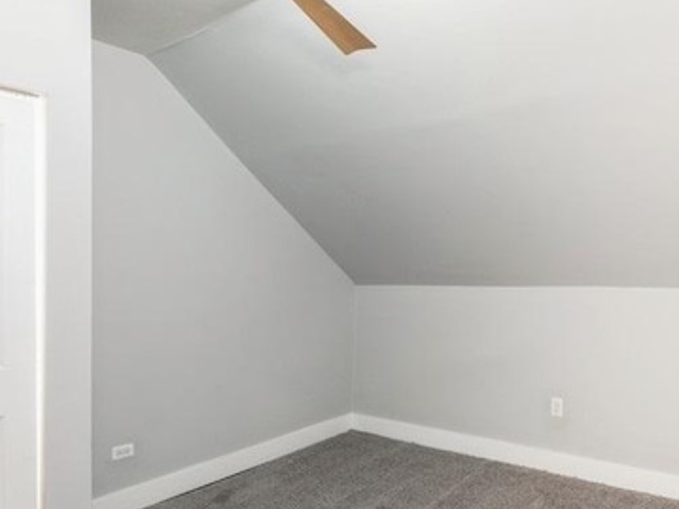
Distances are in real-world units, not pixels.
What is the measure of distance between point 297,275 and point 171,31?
1766mm

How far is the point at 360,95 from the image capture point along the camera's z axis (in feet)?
9.17

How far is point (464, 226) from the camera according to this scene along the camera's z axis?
3.29m

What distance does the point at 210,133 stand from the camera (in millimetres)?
3592

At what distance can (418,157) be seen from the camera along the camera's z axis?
299 cm

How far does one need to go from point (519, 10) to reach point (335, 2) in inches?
30.0

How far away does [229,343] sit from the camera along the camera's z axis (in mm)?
3650

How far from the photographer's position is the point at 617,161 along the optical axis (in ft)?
7.91

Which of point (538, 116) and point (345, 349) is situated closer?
point (538, 116)

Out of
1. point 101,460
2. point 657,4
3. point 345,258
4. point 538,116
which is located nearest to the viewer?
point 657,4

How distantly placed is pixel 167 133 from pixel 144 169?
0.85 feet

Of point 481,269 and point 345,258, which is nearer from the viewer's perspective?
point 481,269

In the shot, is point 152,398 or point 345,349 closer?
point 152,398

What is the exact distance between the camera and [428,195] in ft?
10.5

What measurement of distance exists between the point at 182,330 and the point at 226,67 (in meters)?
1.50

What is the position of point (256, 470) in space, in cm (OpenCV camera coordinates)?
(-51, 139, 364)

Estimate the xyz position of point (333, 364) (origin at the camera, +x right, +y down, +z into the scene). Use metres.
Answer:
(-0.02, 0.86, 4.35)

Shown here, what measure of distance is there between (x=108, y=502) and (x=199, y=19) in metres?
2.46

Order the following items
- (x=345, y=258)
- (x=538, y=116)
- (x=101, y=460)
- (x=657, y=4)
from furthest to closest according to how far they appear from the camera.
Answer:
(x=345, y=258) > (x=101, y=460) > (x=538, y=116) > (x=657, y=4)

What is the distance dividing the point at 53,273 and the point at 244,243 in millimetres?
1526

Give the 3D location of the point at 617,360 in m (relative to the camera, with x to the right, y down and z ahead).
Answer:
(1.68, 0.64, 3.13)

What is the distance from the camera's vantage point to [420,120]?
2.74m

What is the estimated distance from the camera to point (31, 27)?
2.29m
